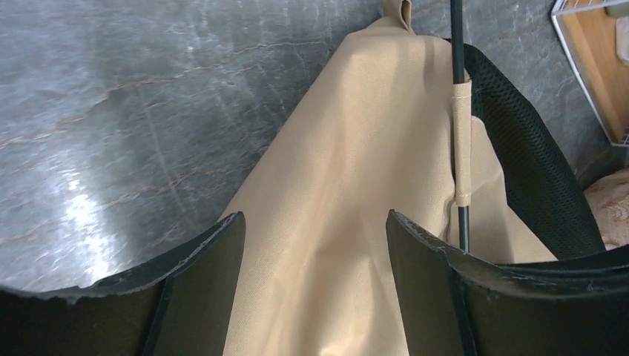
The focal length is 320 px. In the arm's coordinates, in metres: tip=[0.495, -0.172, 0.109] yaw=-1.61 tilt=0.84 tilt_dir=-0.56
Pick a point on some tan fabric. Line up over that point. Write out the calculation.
Tan fabric: at (357, 159)
Where the gripper would land: (286, 202)
Offset right in the image ≈ 0.048 m
Offset up in the image ≈ 0.021 m
Image right, in the arm's axes = (cos(yaw), sin(yaw)) = (cos(-1.61), sin(-1.61)) = (-0.039, -0.999)
Image up, in the arm's axes = (-sin(yaw), cos(yaw)) = (0.999, -0.039)
Move = offset right × image right + offset up × image up = 0.048 × (-0.039, -0.999) + 0.021 × (0.999, -0.039) = (0.019, -0.049) m
Target = tip + move = (0.495, -0.172) + (0.019, -0.049) = (0.514, -0.221) m
Length of the move = √(0.019² + (-0.049)²) = 0.053 m
Lined up before moving (within 0.02 m)? 0.053 ≥ 0.02, so no
